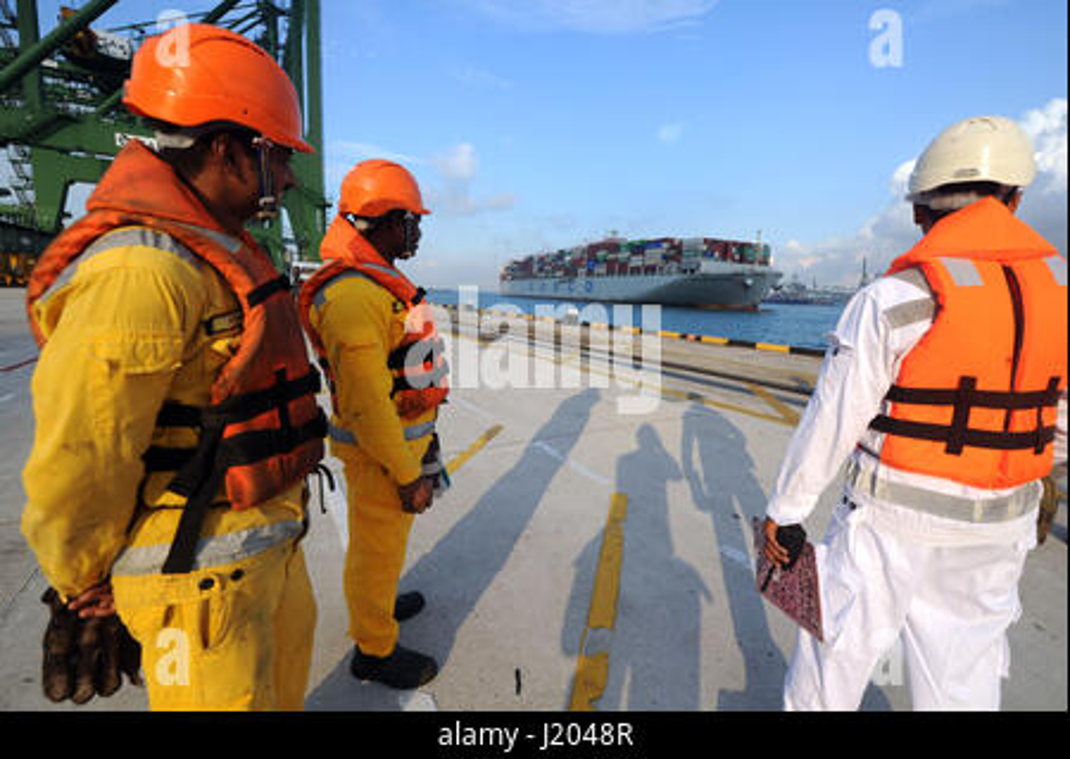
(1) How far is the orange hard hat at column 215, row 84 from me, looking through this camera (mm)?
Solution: 993
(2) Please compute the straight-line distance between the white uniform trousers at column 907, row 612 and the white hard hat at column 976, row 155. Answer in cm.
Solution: 98.3
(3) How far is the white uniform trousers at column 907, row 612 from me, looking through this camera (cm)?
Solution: 115.8
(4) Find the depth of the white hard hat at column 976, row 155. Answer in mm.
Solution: 1167
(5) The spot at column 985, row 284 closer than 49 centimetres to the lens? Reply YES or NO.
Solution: NO
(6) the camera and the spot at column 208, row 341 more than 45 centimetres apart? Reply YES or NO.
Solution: YES
